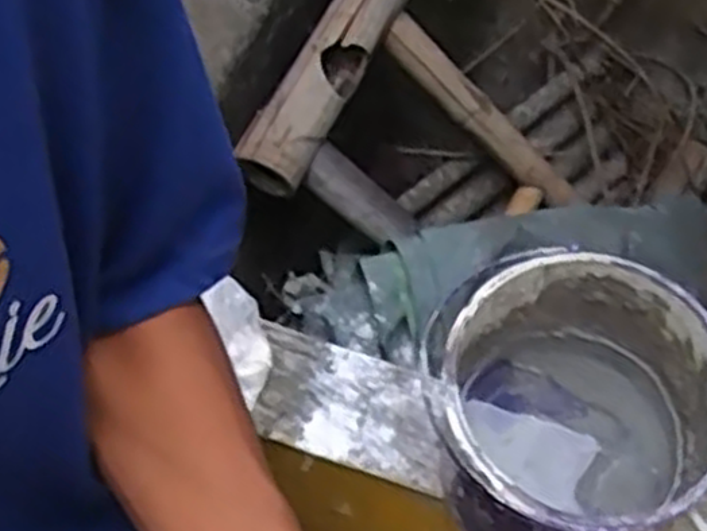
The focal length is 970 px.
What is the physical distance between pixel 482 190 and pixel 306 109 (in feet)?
1.478

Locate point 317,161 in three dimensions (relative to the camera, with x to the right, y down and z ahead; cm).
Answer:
(-4.1, -12.2, 112.7)

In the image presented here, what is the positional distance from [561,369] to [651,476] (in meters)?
0.109

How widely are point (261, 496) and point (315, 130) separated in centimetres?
75.8

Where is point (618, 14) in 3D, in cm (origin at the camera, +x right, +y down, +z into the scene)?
(39.6, -37.5, 142.3)

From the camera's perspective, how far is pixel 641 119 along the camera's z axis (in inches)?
63.38

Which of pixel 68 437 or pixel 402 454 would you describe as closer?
pixel 68 437

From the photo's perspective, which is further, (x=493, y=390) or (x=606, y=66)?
(x=606, y=66)

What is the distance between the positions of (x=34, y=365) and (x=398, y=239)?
2.649 ft

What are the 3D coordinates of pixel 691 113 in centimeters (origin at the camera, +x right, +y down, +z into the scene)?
(56.2, -25.2, 158.8)

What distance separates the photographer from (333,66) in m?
1.171

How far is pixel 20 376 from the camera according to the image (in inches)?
13.39

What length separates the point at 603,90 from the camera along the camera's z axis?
59.64 inches

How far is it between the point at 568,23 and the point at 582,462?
842mm

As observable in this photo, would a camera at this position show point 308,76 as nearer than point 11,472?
No

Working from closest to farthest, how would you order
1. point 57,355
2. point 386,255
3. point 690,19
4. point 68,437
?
point 57,355 → point 68,437 → point 386,255 → point 690,19

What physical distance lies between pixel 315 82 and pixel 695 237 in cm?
53.4

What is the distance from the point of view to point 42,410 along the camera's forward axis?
363mm

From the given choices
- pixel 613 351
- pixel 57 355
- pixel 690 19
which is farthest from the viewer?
pixel 690 19

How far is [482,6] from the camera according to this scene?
4.929ft

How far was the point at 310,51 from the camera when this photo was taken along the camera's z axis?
1.137 meters

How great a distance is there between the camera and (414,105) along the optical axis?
1896 millimetres

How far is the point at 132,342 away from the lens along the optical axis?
0.421 meters
